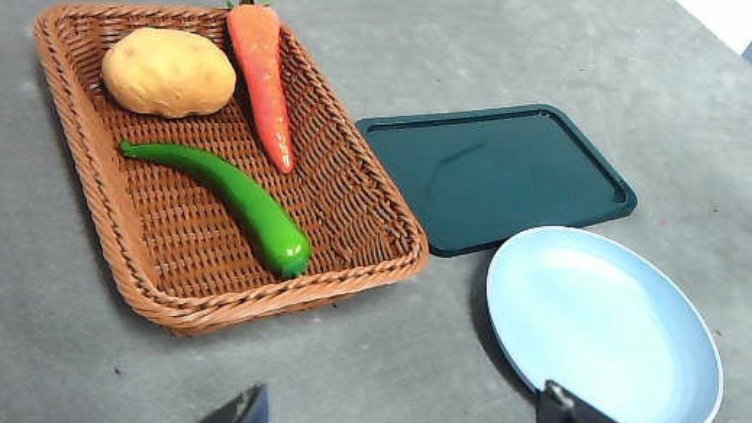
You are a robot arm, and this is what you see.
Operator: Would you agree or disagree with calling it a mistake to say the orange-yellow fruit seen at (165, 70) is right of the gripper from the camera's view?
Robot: agree
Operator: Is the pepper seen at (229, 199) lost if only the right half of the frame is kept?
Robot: yes
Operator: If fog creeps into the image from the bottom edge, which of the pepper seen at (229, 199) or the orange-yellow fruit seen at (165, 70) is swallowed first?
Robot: the pepper
